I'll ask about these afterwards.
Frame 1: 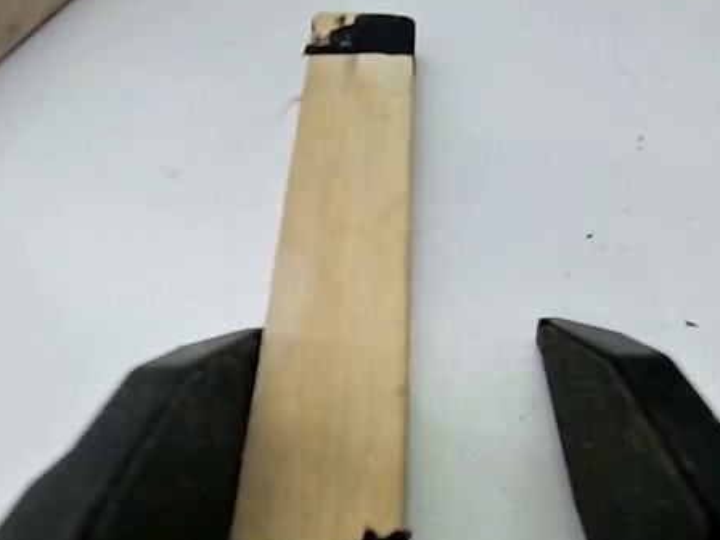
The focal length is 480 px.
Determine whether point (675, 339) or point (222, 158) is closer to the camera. point (675, 339)
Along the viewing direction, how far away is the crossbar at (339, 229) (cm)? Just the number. 10.0
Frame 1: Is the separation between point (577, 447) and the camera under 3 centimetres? no
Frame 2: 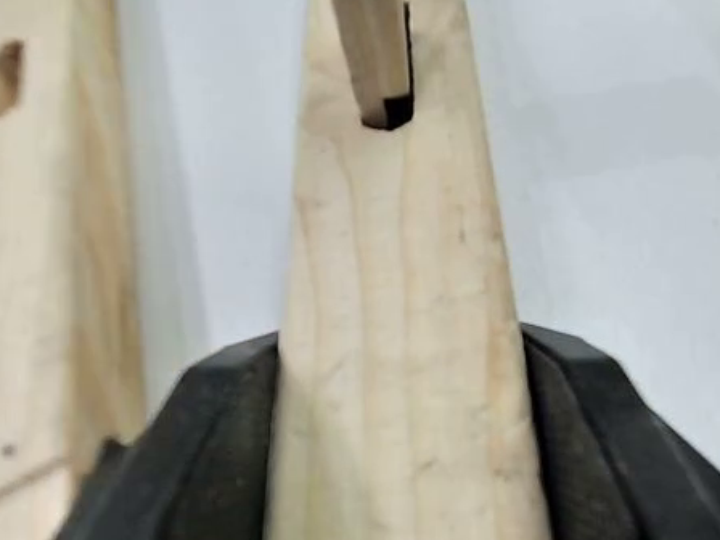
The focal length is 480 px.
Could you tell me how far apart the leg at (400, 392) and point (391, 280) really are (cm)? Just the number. 2.1
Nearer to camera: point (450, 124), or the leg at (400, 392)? leg at (400, 392)
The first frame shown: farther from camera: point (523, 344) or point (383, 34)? point (383, 34)
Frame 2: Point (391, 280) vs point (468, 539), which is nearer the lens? point (468, 539)
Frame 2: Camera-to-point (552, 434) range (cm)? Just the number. 6.9
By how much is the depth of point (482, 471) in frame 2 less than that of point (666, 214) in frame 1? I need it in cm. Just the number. 4.8
